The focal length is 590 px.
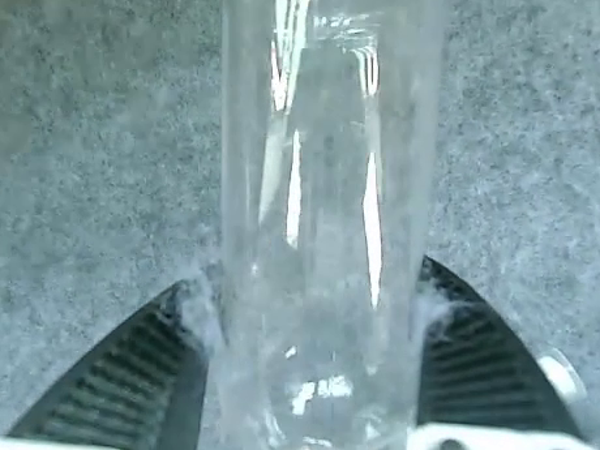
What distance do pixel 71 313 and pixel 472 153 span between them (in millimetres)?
158

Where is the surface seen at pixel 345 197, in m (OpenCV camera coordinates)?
(0.009, -0.006, 0.125)

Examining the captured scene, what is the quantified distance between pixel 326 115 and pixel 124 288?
128mm

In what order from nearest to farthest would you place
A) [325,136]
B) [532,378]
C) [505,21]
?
[532,378] < [325,136] < [505,21]

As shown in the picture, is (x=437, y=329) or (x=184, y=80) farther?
(x=184, y=80)

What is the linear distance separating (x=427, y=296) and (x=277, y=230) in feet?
0.111

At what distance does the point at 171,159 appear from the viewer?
0.215 m

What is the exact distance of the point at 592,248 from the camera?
20.8 centimetres

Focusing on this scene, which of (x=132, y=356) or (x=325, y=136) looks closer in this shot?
(x=132, y=356)

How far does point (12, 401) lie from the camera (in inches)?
8.81

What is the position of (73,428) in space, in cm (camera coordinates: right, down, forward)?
(-3.2, 2.9, 8.3)

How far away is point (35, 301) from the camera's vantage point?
0.221 meters

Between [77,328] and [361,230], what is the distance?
14.1 cm

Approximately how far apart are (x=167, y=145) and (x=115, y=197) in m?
0.028

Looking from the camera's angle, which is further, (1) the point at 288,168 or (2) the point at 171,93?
(2) the point at 171,93

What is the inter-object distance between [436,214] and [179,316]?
124mm

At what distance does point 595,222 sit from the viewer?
8.17 inches

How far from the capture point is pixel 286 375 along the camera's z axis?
0.413ft

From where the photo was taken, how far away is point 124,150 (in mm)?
216

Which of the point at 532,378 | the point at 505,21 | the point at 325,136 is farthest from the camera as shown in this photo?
the point at 505,21

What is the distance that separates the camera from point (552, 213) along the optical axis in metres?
0.208

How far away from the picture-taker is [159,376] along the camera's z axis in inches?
3.87

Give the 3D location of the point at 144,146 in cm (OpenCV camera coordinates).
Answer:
(-5.8, -2.9, 21.5)
